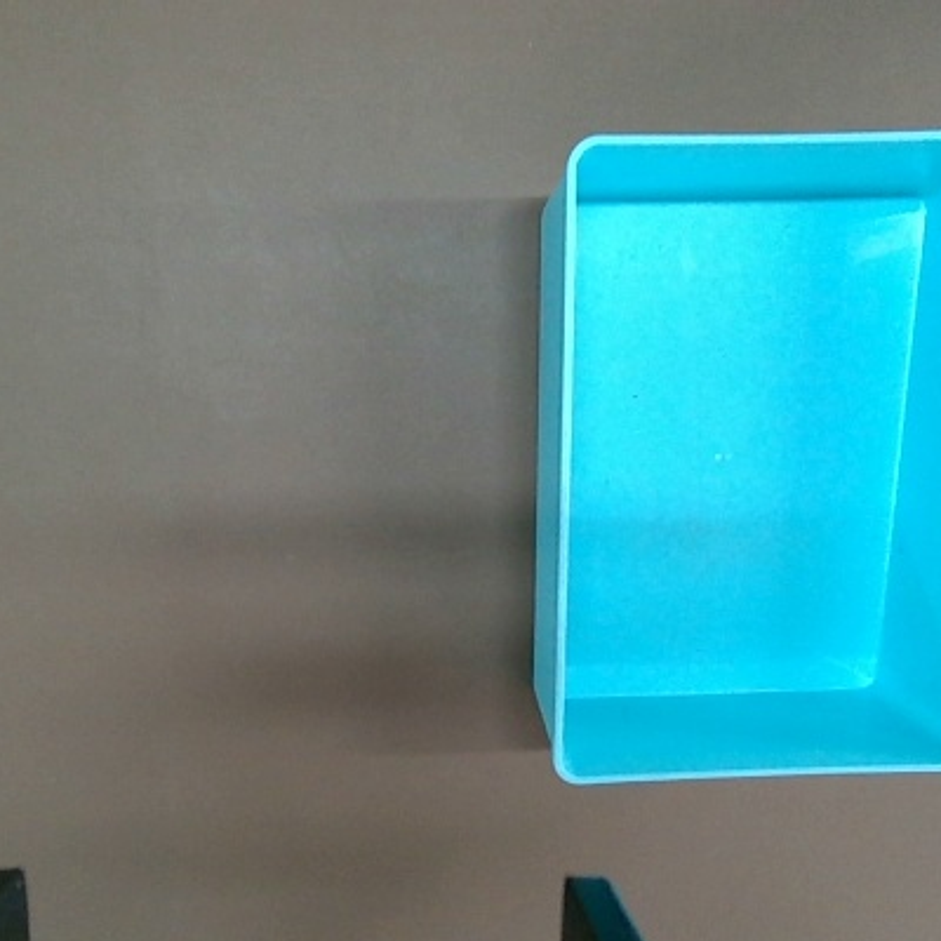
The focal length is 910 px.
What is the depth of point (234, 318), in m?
0.52
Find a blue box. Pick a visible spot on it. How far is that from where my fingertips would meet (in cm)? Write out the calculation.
Where the fingertips would meet: pixel (303, 899), depth ≈ 16.4 cm
Blue box: pixel (798, 330), depth ≈ 52.8 cm
Forward = object depth − fingertip depth = 52.8 − 16.4 = 36.4 cm
Right of the fingertips ≈ 26.5 cm
Down from the fingertips ≈ -19.9 cm
Total distance = √(forward² + right² + down²) = √(36.4² + 26.5² + (-19.9)²) = 49.2 cm
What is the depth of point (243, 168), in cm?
50.5
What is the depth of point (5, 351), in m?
0.52
